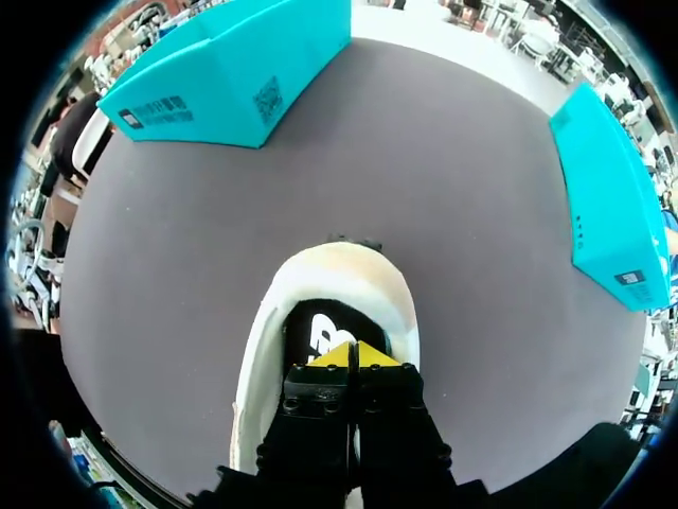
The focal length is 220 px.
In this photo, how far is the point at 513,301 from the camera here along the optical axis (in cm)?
18.0

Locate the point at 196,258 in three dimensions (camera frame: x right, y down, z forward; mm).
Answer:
(-158, -2, 182)

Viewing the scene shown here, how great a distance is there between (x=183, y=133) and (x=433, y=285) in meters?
0.345

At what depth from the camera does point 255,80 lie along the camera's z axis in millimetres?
137

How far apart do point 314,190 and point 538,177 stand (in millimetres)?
293

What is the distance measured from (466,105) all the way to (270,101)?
0.843 feet

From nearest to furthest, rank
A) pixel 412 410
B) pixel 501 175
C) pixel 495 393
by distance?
pixel 412 410 → pixel 495 393 → pixel 501 175

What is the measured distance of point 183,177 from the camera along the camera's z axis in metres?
0.200

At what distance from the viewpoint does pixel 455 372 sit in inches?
6.57

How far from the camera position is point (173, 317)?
0.170 m

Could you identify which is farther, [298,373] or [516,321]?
[516,321]

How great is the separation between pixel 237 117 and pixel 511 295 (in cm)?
31.7

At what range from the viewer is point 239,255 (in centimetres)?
18.4

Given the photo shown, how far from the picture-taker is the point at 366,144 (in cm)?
20.8

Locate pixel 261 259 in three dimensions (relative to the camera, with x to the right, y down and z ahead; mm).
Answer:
(-82, -1, 183)

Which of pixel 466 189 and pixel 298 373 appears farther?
pixel 466 189

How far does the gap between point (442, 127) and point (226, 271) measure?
281mm

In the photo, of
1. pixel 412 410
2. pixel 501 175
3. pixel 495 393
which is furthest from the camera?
pixel 501 175

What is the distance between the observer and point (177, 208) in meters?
0.192

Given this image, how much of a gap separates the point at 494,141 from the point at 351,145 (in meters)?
0.189

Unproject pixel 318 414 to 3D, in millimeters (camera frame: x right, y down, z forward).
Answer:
(-12, 52, 62)

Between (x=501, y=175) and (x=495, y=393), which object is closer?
(x=495, y=393)

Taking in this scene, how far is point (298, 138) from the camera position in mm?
208
